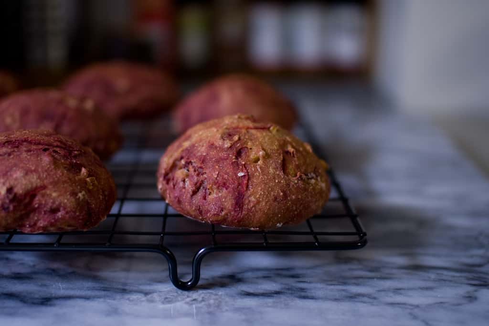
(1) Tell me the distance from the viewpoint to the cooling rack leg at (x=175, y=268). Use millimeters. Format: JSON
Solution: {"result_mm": 422}
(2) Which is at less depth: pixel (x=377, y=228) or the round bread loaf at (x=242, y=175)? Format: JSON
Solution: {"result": "round bread loaf at (x=242, y=175)"}
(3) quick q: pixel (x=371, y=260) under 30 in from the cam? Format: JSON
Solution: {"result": true}
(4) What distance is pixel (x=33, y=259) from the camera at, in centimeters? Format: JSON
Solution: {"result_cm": 46.2}
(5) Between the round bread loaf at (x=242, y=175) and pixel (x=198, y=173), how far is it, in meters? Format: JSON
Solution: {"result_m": 0.025}
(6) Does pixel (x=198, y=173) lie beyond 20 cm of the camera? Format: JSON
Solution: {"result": true}
